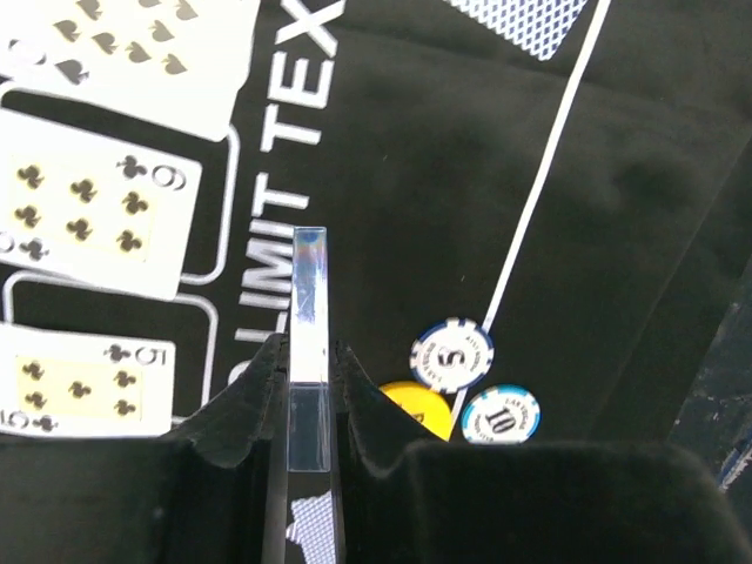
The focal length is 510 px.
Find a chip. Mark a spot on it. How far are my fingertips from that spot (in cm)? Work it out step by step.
Where the fingertips would meet: pixel (309, 347), depth ≈ 14.9 cm
Chip: pixel (452, 349), depth ≈ 24.2 cm
Forward = object depth − fingertip depth = 24.2 − 14.9 = 9.3 cm
Right of the fingertips ≈ 6.7 cm
Down from the fingertips ≈ 1.2 cm
Total distance = √(forward² + right² + down²) = √(9.3² + 6.7² + 1.2²) = 11.5 cm
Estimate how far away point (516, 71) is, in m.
0.19
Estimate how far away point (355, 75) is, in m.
0.19
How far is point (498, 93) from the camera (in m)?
0.20
